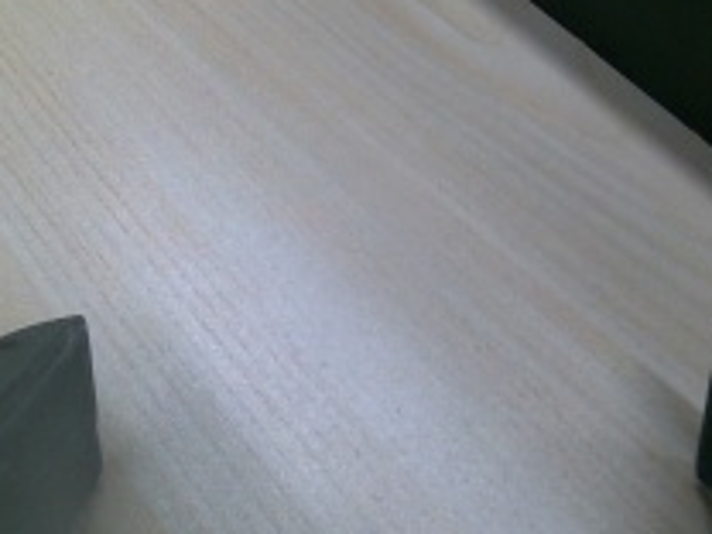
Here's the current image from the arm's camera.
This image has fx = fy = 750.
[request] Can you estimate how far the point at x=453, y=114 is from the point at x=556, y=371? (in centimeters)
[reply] ~5.1 cm
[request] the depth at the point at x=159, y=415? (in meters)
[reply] ~0.104 m
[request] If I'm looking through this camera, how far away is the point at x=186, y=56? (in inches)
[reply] ~5.6 in
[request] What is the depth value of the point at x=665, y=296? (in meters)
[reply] ~0.115 m
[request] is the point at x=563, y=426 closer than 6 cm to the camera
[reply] no
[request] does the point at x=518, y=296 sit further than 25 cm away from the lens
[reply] no
